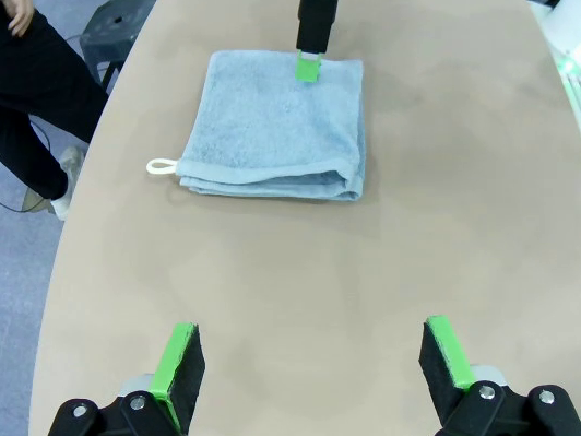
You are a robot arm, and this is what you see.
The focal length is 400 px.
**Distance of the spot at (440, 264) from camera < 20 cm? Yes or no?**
no

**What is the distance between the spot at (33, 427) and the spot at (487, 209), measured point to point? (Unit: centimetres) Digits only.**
50.3

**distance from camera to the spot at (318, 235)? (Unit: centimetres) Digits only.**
35.9

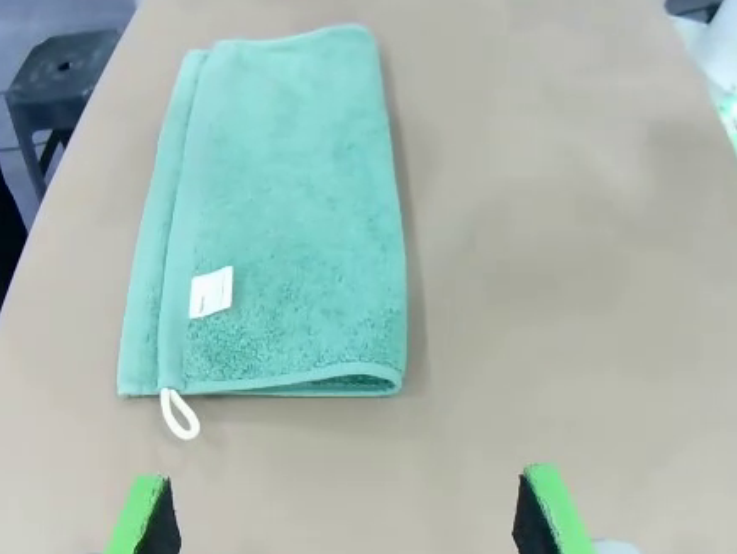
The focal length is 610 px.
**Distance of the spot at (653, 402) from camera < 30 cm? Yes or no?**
no

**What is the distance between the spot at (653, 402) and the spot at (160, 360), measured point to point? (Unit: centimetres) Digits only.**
31.2

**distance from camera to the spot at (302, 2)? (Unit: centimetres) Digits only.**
58.8

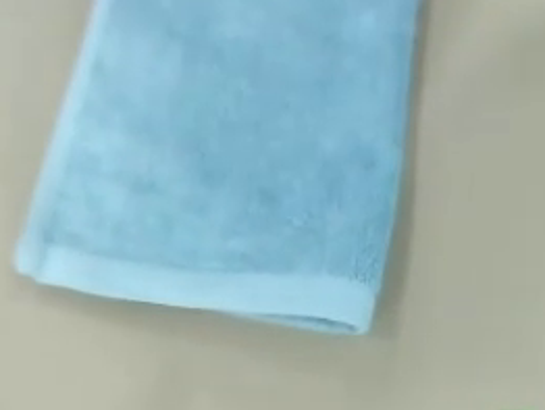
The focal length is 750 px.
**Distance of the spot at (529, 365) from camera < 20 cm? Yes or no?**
no

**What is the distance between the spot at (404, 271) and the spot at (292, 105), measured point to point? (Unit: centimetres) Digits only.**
9.7

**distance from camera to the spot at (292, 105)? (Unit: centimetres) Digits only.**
36.5

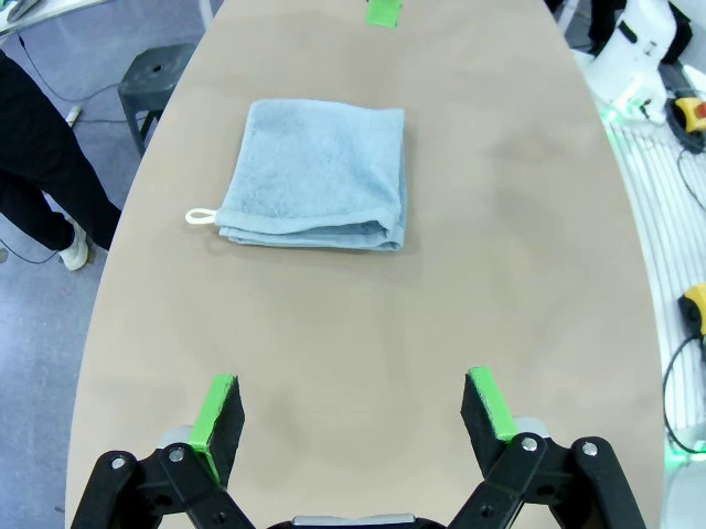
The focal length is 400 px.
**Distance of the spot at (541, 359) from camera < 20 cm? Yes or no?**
no

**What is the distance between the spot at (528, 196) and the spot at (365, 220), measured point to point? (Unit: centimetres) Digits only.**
19.1

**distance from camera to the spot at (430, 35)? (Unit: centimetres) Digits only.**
51.8

